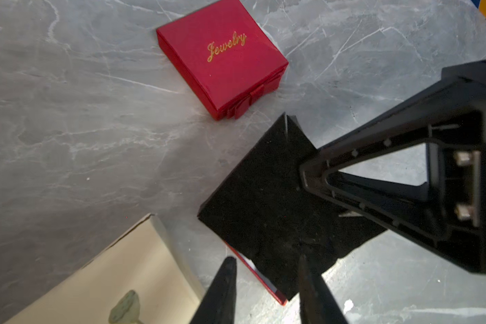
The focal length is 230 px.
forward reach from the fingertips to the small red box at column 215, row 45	15.4 centimetres
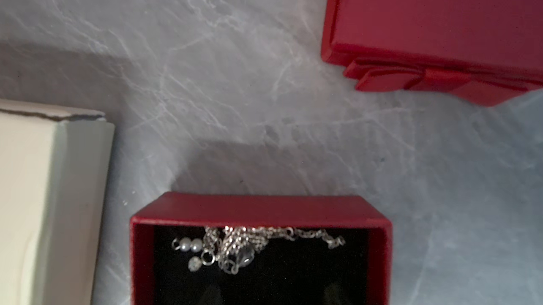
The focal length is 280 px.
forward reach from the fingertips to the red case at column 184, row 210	1.4 centimetres
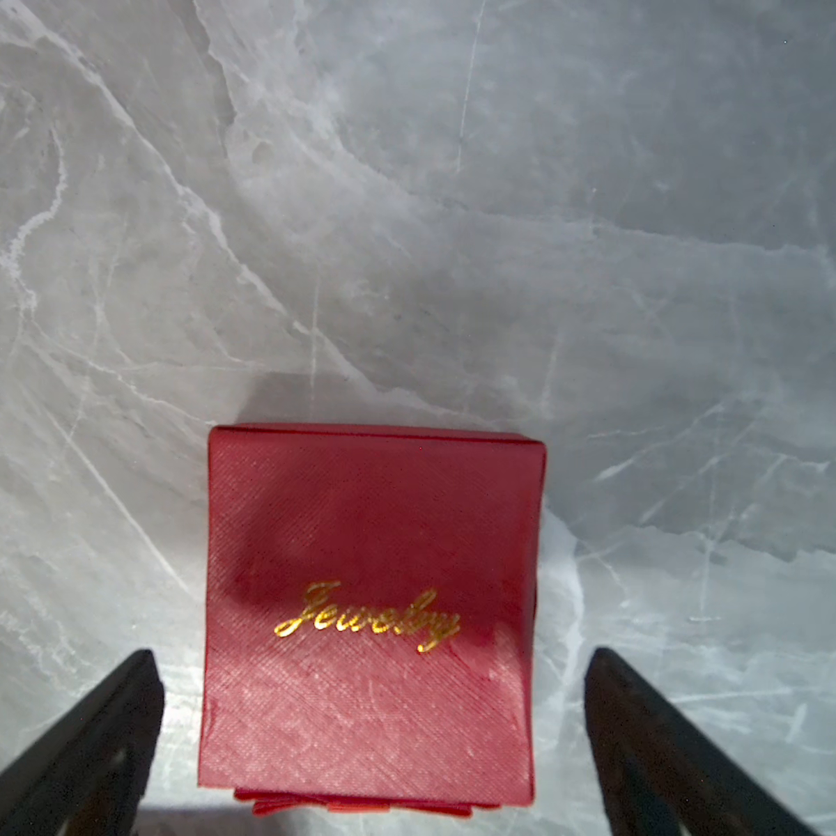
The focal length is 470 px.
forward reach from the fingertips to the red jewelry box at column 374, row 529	2.9 centimetres
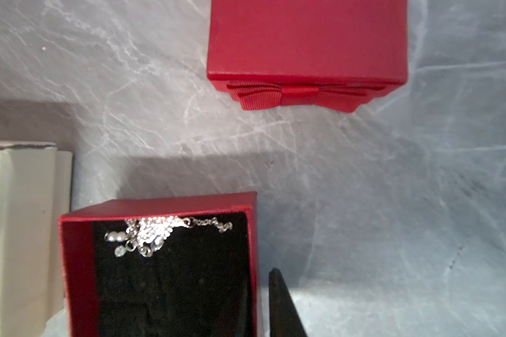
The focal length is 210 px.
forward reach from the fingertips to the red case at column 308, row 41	3.8 centimetres
